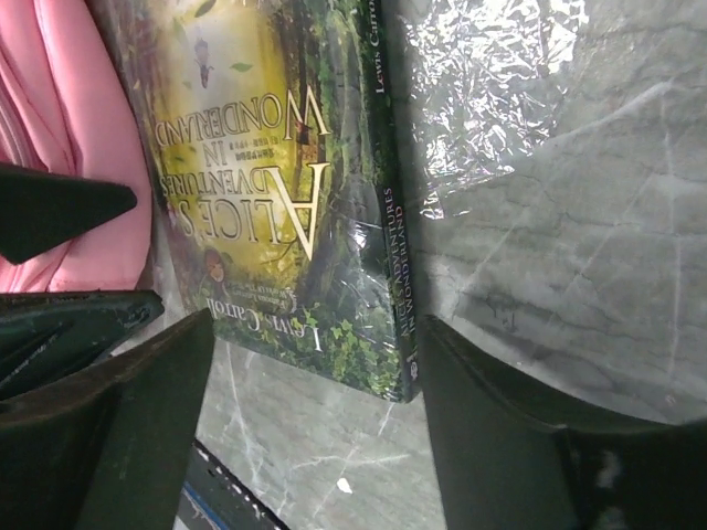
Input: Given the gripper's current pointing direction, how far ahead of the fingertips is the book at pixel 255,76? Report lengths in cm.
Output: Roughly 7.8 cm.
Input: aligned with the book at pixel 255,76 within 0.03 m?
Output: nope
